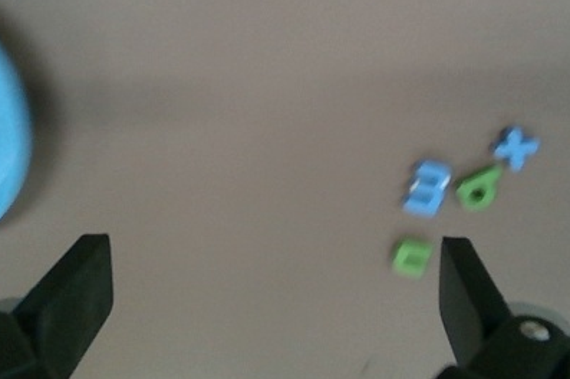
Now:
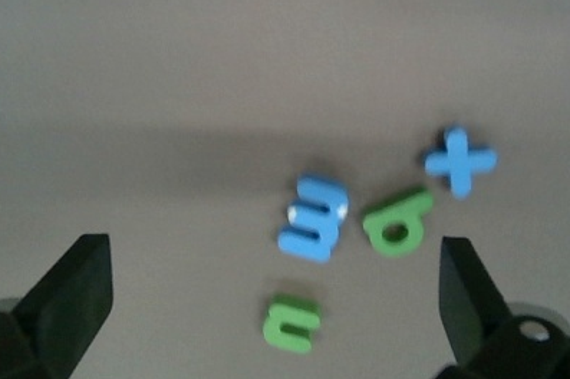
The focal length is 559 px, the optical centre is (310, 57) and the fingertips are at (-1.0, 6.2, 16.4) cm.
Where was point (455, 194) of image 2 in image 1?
[513, 169]
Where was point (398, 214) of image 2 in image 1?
[478, 182]
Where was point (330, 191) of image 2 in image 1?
[438, 170]
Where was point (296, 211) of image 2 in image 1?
[416, 184]
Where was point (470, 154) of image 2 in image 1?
[521, 143]
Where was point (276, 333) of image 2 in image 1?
[401, 263]
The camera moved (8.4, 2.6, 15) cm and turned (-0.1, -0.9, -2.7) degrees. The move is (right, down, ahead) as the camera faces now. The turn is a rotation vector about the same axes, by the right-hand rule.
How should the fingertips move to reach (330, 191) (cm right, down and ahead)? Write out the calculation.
Match in image 1: (438, 170)
Lens distortion: small
Without the rotation = (438, 170) rotated by (0.1, 0.9, 2.7) degrees = (442, 176)
Parallax in x = 442 - 330 = 112 px
Pixels from centre = 442 - 310 = 132 px
Depth = (focal length * move right - pixels from centre * move ahead) / parallax = (559 * 8.4 - 132 * 15) / 112 = (4695.6 - 1980) / 112 = 2715.6 / 112 = 24.2 cm
Right of the camera = (x - centre x) * depth / focal length = (330 - 310) * 24.2 / 559 = 0.9 cm
Down from the camera = (y - centre y) * depth / focal length = (191 - 57) * 24.2 / 559 = 5.8 cm
Offset = (right, down, depth) - fingertips = (0.9, 5.8, 24.2) - (-1.0, 6.2, 16.4) = (1.9, -0.4, 7.8) cm
Would the fingertips close on that exact spot? no
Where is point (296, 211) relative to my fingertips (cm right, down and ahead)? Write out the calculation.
Match in image 1: (416, 184)
Lens distortion: small
Without the rotation = (416, 184) rotated by (0.1, 0.9, 2.7) degrees = (419, 188)
Parallax in x = 419 - 296 = 123 px
Pixels from centre = 419 - 310 = 109 px
Depth = (focal length * move right - pixels from centre * move ahead) / parallax = (559 * 8.4 - 109 * 15) / 123 = (4695.6 - 1635) / 123 = 3060.6 / 123 = 24.9 cm
Right of the camera = (x - centre x) * depth / focal length = (296 - 310) * 24.9 / 559 = -0.6 cm
Down from the camera = (y - centre y) * depth / focal length = (211 - 57) * 24.9 / 559 = 6.9 cm
Offset = (right, down, depth) - fingertips = (-0.6, 6.9, 24.9) - (-1.0, 6.2, 16.4) = (0.4, 0.7, 8.5) cm
Would the fingertips close on that exact spot? no
